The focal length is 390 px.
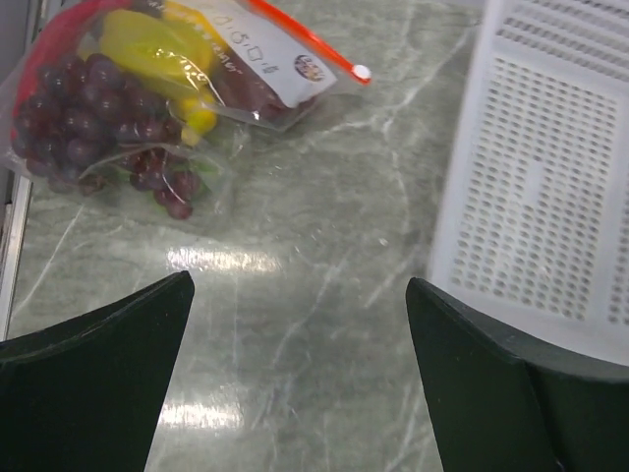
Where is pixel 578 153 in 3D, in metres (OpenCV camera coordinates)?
(0.295, -0.094, 0.423)

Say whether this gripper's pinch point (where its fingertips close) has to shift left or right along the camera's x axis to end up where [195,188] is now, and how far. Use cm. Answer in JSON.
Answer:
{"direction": "left", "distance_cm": 8.6}

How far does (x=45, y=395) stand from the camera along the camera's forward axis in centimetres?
7.0

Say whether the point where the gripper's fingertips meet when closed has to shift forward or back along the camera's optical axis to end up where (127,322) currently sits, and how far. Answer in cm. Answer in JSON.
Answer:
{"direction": "back", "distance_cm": 5.0}

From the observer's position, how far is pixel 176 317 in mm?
134

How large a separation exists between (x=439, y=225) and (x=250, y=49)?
19.4cm

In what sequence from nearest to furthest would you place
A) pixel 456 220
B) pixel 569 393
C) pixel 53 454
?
pixel 569 393 → pixel 53 454 → pixel 456 220

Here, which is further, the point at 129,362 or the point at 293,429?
the point at 293,429

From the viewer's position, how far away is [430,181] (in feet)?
1.295

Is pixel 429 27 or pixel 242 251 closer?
pixel 242 251

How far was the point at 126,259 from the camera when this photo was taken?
13.54 inches

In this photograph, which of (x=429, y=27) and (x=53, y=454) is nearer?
(x=53, y=454)

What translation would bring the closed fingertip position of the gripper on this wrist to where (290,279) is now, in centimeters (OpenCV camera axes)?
(-1.5, 2.1, 21.3)

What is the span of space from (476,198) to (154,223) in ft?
1.046

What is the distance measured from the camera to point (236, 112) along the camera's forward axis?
290 millimetres

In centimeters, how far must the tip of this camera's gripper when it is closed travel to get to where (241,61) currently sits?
21.0

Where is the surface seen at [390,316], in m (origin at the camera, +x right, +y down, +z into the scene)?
(0.075, 0.075, 0.372)

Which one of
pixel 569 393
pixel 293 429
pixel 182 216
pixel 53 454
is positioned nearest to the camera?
pixel 569 393

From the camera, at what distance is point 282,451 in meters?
0.344

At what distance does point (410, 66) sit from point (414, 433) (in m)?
0.370

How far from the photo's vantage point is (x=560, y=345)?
1.291 feet

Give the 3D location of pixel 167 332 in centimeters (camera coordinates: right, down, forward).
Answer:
(-4.8, 3.1, 12.6)

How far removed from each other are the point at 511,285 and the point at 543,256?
50 mm

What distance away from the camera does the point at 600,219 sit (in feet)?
1.369

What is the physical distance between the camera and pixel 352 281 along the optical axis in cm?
37.1

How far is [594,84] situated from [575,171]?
106 millimetres

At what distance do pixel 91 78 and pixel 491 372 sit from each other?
310 mm
